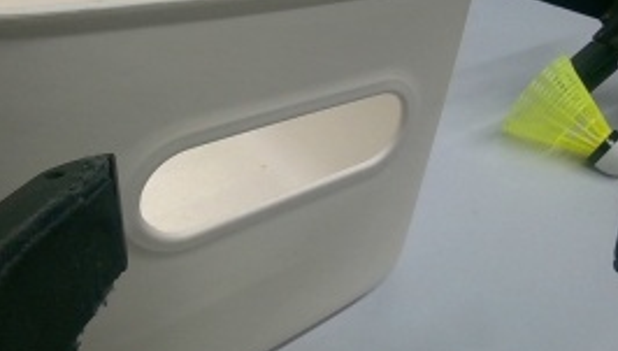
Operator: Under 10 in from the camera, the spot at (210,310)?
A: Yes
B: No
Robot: A: Yes
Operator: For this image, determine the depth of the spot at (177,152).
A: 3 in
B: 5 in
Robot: B: 5 in
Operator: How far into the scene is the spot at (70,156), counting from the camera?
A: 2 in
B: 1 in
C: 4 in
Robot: C: 4 in
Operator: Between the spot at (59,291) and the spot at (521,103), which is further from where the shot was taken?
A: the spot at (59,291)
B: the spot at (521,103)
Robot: B: the spot at (521,103)
